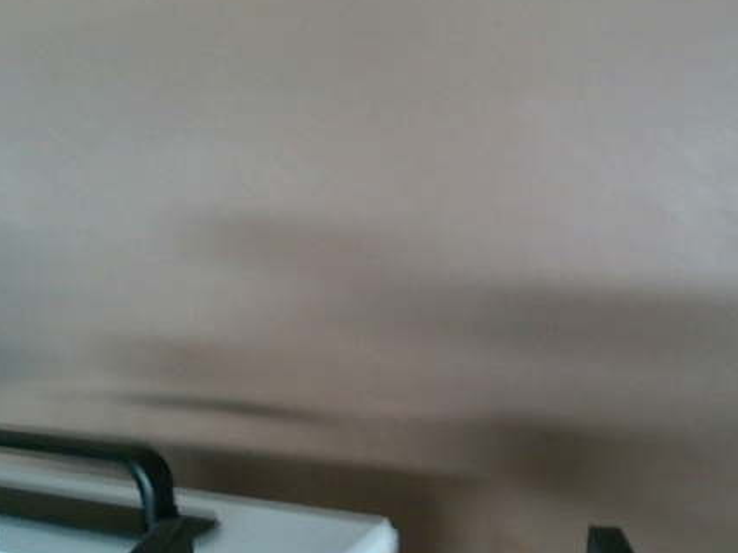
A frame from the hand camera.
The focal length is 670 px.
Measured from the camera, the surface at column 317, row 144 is 40.1 cm away.
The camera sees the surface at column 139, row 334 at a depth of 47.0 cm.
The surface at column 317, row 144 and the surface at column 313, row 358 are 12.8 cm apart.
